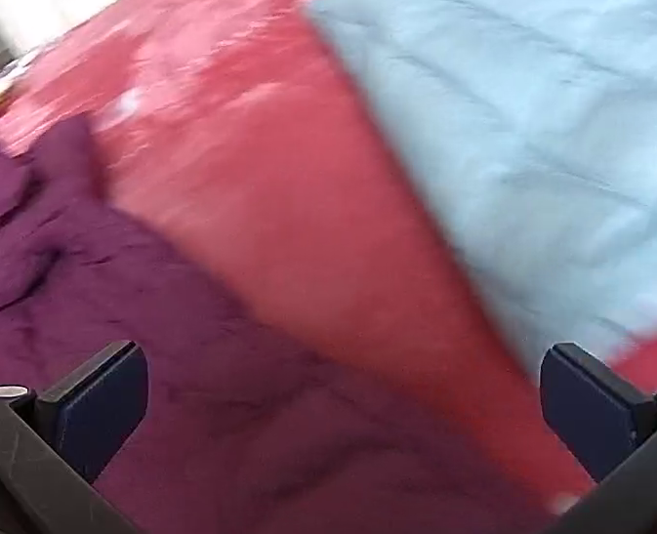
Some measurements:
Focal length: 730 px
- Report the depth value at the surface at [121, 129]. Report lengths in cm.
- I'd say 52.9 centimetres.
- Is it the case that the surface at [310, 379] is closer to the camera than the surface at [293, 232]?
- Yes.
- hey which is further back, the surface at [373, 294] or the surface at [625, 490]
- It would be the surface at [373, 294].
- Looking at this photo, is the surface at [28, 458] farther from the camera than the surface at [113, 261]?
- No.
